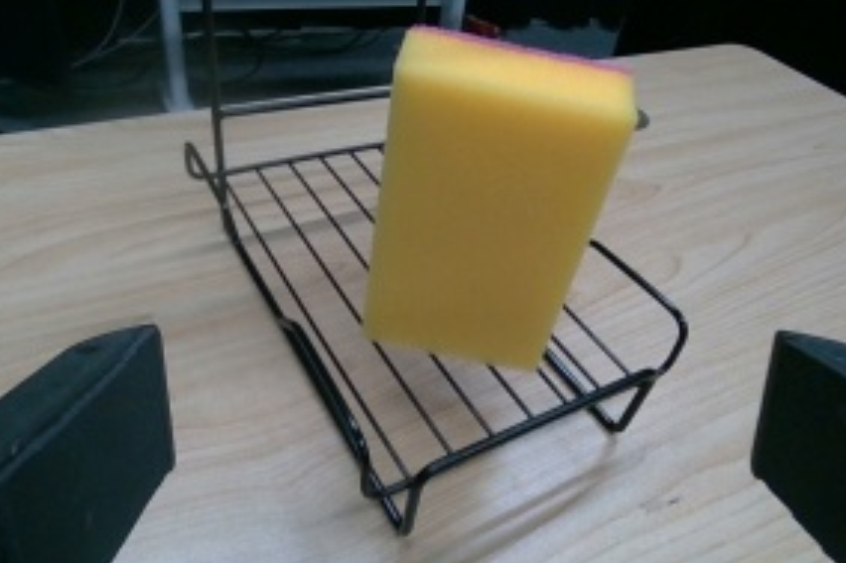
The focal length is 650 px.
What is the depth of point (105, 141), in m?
0.387
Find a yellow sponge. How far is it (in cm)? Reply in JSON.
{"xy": [513, 117], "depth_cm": 18.0}
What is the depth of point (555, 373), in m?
0.299
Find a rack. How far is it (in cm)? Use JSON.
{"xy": [430, 412], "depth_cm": 27.4}
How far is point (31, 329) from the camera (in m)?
0.279
